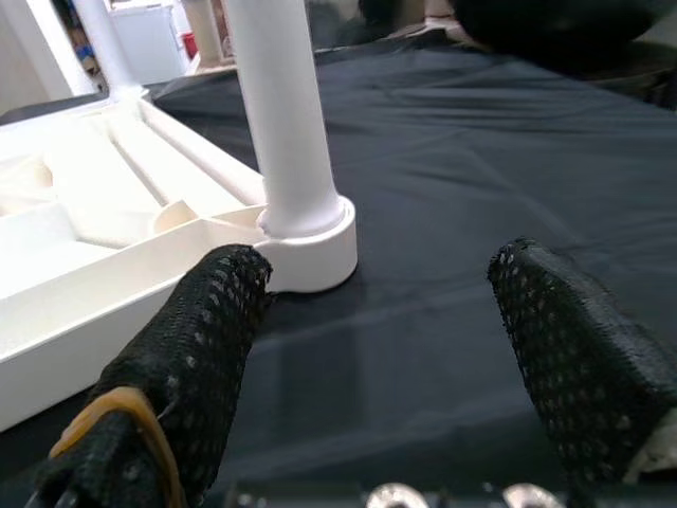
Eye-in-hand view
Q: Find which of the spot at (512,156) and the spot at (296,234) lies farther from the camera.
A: spot at (512,156)
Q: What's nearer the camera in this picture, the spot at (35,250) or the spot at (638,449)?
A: spot at (638,449)
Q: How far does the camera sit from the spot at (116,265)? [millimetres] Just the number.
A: 201
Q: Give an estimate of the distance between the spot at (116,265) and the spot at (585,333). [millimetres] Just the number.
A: 198
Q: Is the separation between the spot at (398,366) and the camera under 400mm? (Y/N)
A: Y
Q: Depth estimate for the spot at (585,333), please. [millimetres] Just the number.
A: 66
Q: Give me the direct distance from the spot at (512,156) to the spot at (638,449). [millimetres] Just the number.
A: 330
